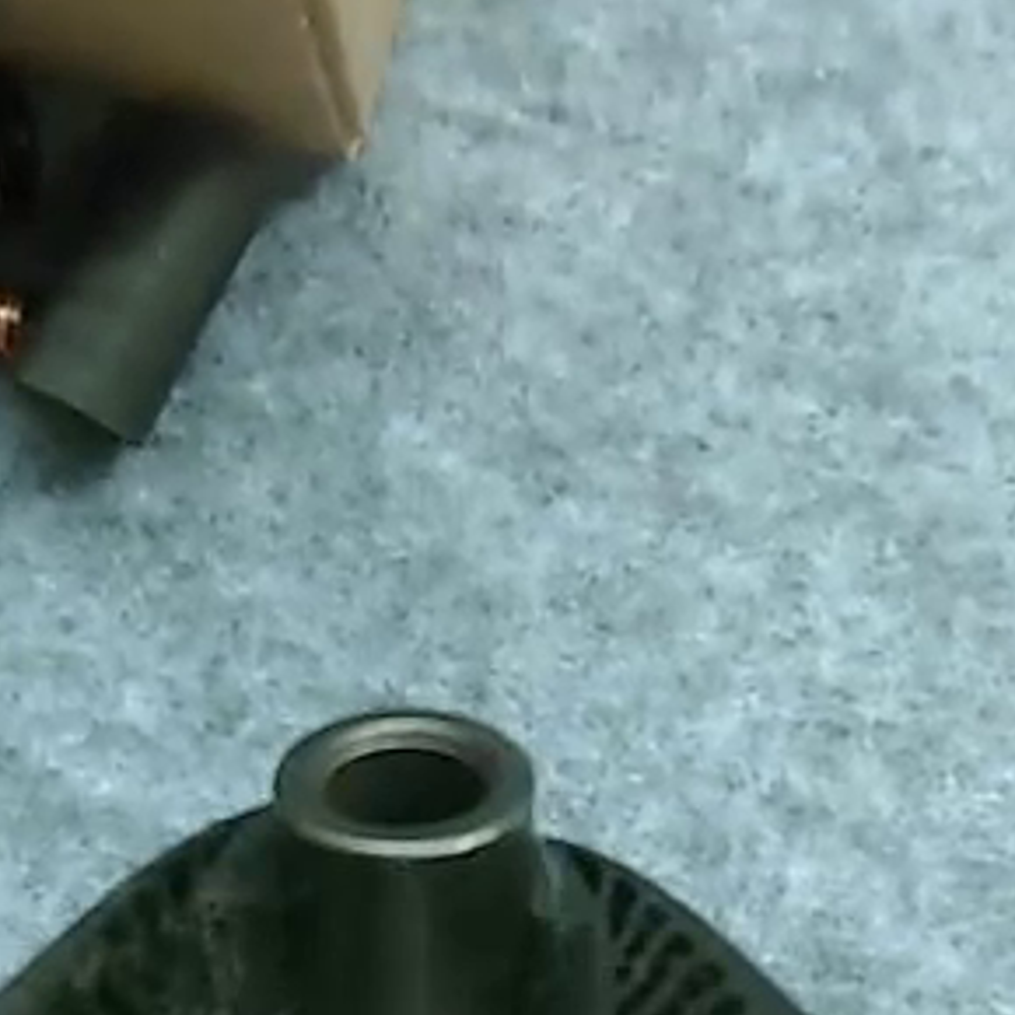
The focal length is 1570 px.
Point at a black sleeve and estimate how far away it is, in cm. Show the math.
Position in the image: (404, 932)
Endpoints: (280, 974), (546, 959)
Size in the image = √((546 - 280)² + (974 - 959)²) = 266 px
Real size ≈ 1.9 cm
Depth = focal length × real size / size in the image = 1570 × 1.9 / 266 = 11.2 cm
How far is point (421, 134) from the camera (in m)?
0.191
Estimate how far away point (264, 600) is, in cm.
18.6
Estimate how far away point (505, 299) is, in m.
0.188
